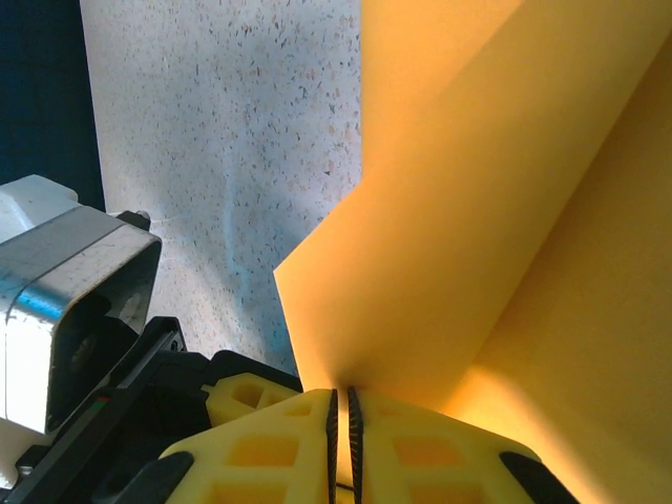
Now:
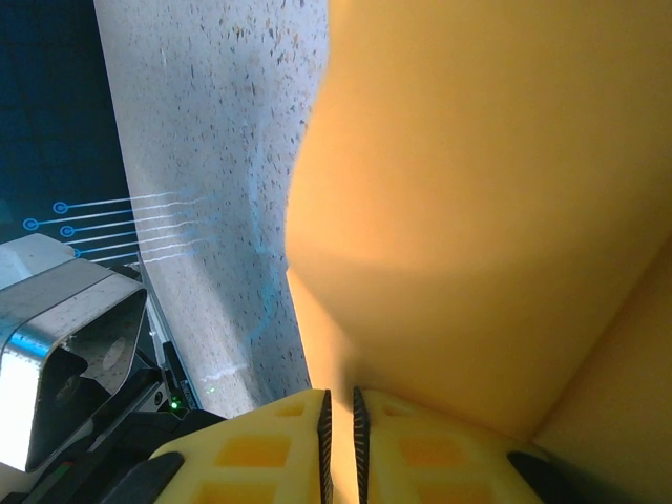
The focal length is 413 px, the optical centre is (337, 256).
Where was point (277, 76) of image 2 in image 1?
[281, 56]
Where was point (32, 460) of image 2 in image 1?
moved
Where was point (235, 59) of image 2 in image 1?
[242, 51]
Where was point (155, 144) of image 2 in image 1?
[146, 146]
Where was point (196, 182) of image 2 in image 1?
[193, 168]
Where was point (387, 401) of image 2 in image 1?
on the gripper
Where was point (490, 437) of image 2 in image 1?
on the gripper
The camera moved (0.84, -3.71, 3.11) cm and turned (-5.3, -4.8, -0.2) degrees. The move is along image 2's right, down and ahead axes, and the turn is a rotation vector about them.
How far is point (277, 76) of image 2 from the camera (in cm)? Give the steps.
Same point in image 1: (281, 56)
Lens distortion: small
Without the rotation = (281, 56) rotated by (5.3, 4.8, 0.2) degrees = (315, 8)
Shift in y = 8 − 76 = -68 px
Pixels from centre = 8 − 256 = -248 px
Depth = (focal length × move down − pixels from centre × move ahead) / shift = (413 × (-3.71) − (-248) × 3.11) / (-68) = (-1532.23 − (-771.28)) / (-68) = -760.95 / (-68) = 11.2 cm
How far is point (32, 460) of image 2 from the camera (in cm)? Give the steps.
Same point in image 1: it moved, so can't triangulate
Depth ≈ 10.1 cm
